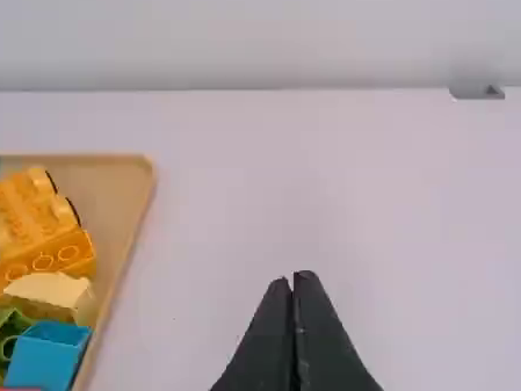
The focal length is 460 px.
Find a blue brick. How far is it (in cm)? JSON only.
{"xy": [46, 362], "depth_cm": 24.0}
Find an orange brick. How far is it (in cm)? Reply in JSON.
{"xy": [59, 253], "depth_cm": 31.0}
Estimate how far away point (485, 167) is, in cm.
43.8
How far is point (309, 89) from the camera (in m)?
0.603
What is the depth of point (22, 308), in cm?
27.4
